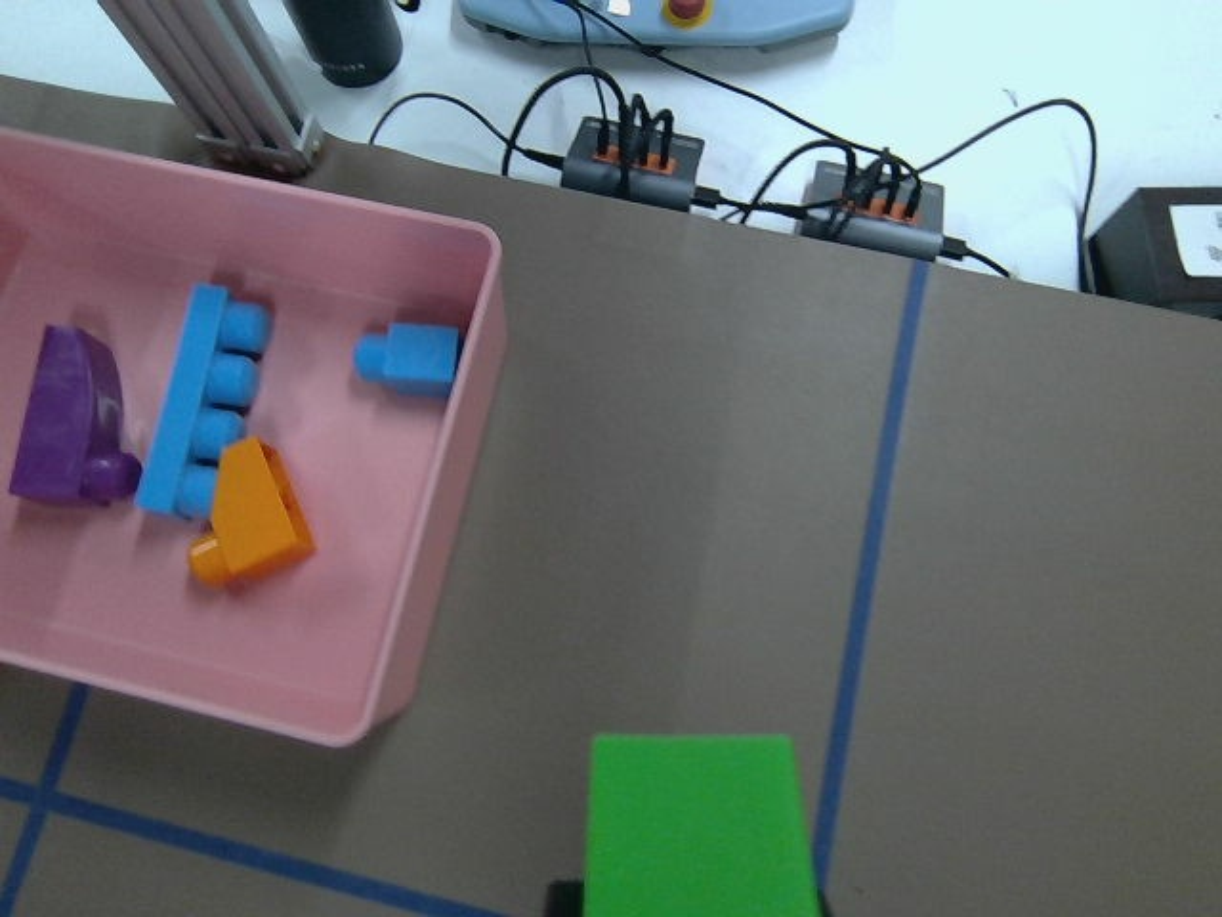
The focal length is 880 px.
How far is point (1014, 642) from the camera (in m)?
0.466
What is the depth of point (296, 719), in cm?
37.7
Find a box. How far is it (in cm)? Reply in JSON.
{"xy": [308, 654], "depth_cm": 47.1}
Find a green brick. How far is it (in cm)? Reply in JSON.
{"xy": [697, 816], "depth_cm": 13.0}
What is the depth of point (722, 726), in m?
0.458
